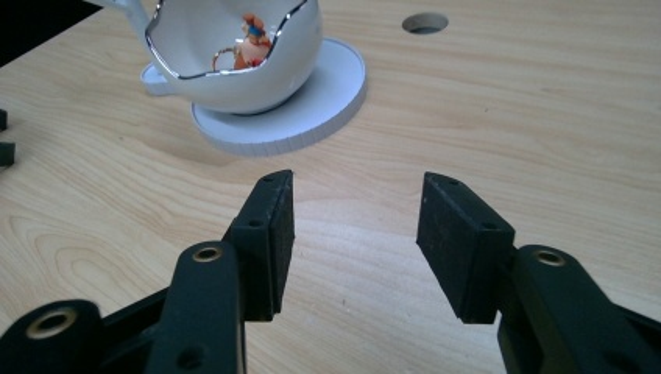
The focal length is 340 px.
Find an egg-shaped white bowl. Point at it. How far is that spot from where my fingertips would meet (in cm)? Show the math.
Where the fingertips would meet: at (356, 206), depth ≈ 11.2 cm
Egg-shaped white bowl: at (194, 27), depth ≈ 30.0 cm
Forward = object depth - fingertip depth = 30.0 - 11.2 = 18.8 cm
Right of the fingertips ≈ -13.0 cm
Down from the fingertips ≈ -14.8 cm
Total distance = √(forward² + right² + down²) = √(18.8² + (-13.0)² + (-14.8)²) = 27.2 cm
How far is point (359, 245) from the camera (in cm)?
21.4
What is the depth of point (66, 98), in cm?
39.7
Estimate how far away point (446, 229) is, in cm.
8.7
